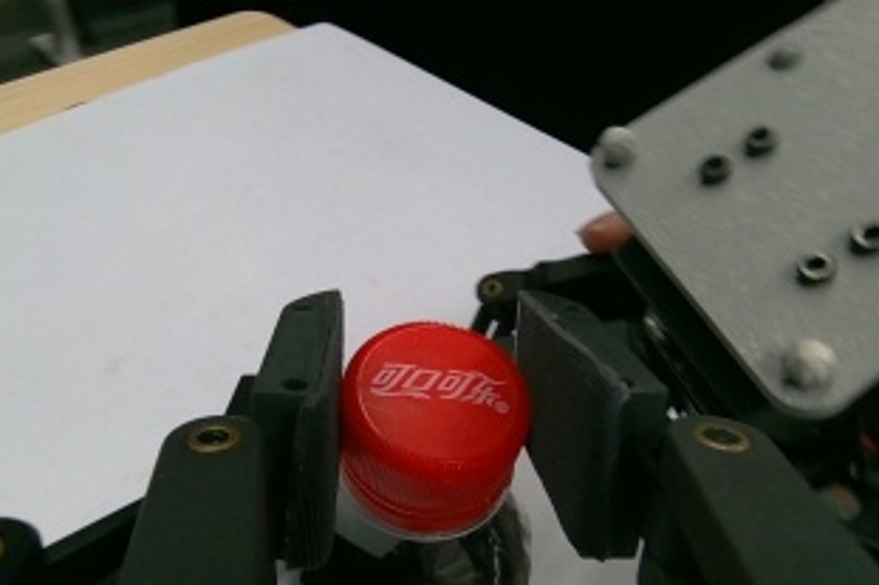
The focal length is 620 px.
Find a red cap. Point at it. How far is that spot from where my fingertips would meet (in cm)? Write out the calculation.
Where the fingertips would meet: at (442, 350), depth: about 11.2 cm
Red cap: at (433, 397), depth: about 10.0 cm
Forward = object depth - fingertip depth = 10.0 - 11.2 = -1.2 cm
Right of the fingertips: about -0.2 cm
Down from the fingertips: about 0.7 cm
Total distance = sqrt(forward^2 + right^2 + down^2) = sqrt((-1.2)^2 + (-0.2)^2 + 0.7^2) = 1.4 cm
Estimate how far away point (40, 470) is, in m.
0.269
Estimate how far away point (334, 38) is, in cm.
55.4
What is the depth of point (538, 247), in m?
0.409
